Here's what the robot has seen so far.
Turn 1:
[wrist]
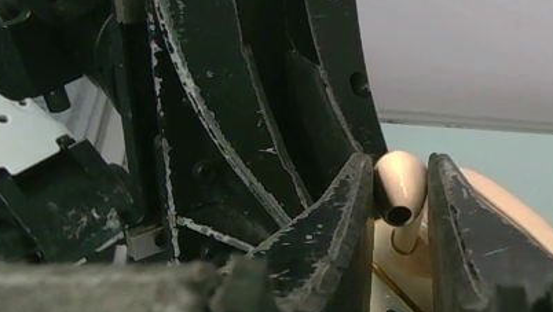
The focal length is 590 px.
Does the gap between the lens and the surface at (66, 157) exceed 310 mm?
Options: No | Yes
Yes
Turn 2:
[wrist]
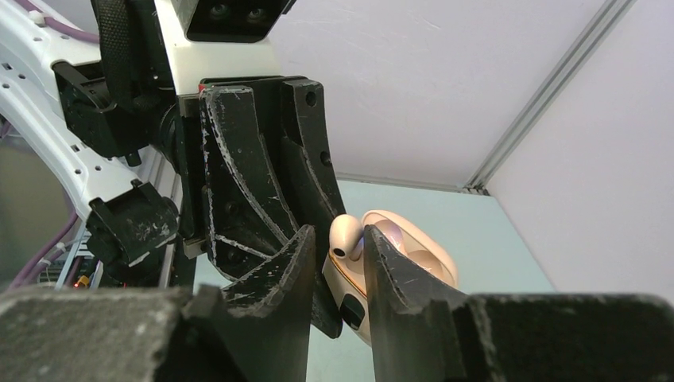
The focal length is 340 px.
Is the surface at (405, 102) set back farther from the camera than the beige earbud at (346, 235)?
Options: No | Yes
Yes
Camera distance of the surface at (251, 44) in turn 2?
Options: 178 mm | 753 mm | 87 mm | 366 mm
178 mm
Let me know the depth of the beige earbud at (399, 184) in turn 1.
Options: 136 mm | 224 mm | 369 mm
136 mm
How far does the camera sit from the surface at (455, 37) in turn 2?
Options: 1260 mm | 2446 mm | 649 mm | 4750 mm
649 mm
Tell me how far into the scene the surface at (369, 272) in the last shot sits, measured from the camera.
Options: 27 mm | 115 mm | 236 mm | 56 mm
115 mm
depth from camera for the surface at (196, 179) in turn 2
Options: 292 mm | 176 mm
176 mm
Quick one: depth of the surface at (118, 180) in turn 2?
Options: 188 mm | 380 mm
380 mm
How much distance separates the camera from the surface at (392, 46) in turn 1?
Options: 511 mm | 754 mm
754 mm
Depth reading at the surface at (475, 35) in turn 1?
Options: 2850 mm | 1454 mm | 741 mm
741 mm
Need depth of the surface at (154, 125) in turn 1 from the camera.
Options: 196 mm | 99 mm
196 mm
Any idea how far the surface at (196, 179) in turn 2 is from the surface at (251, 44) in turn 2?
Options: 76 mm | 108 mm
76 mm
